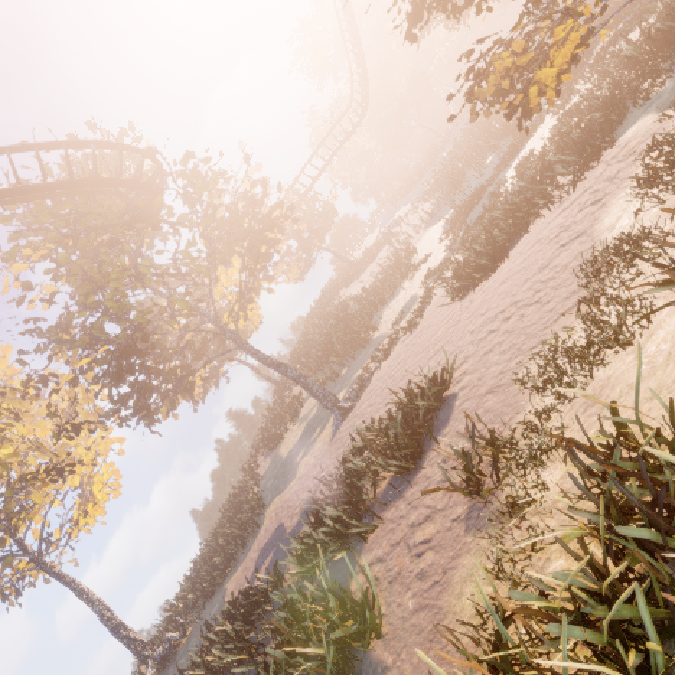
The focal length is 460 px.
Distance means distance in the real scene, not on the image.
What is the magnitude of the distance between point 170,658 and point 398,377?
16975 mm

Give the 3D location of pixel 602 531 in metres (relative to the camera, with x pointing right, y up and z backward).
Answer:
(2.34, -1.75, -4.23)

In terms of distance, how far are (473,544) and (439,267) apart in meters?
18.6

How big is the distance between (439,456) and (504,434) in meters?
1.65

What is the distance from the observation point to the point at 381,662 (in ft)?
21.6

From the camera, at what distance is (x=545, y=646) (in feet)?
14.0

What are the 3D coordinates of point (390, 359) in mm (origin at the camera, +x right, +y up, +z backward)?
(2324, -1114, -21479)

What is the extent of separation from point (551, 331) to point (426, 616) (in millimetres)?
6024

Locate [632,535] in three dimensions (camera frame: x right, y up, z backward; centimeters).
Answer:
(244, -168, -399)

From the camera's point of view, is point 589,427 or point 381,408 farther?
point 381,408

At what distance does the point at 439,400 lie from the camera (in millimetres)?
11649

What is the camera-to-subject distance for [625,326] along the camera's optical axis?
7.46 meters

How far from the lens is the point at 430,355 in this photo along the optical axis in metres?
15.9

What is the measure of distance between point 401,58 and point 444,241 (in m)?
52.2

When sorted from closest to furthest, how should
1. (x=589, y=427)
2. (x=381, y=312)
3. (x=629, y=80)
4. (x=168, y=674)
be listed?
(x=589, y=427) < (x=629, y=80) < (x=168, y=674) < (x=381, y=312)

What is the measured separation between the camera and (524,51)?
10173 millimetres

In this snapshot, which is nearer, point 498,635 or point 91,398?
point 498,635

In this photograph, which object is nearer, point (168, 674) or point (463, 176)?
point (168, 674)

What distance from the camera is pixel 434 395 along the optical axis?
11.1m

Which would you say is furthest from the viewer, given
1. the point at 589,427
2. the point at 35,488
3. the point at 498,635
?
the point at 35,488

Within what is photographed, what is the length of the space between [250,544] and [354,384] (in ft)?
32.1

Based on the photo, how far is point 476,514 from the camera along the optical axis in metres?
7.23

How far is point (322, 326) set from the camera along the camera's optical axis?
43034mm
